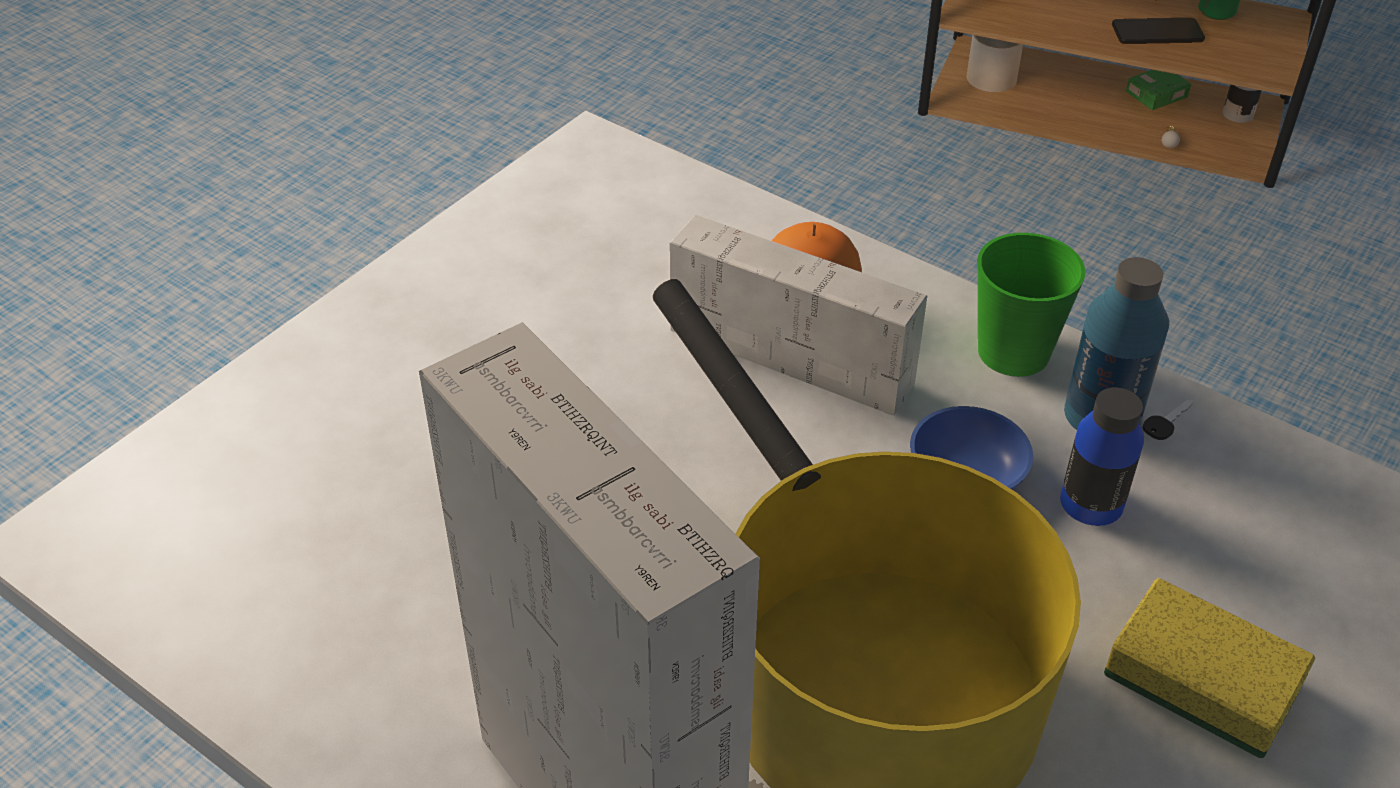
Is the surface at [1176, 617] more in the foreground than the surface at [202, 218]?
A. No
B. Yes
B

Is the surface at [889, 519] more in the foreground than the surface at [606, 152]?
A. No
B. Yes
B

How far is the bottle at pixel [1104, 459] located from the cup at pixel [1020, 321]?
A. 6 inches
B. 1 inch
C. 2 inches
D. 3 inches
A

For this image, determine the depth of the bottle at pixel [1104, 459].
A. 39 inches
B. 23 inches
A

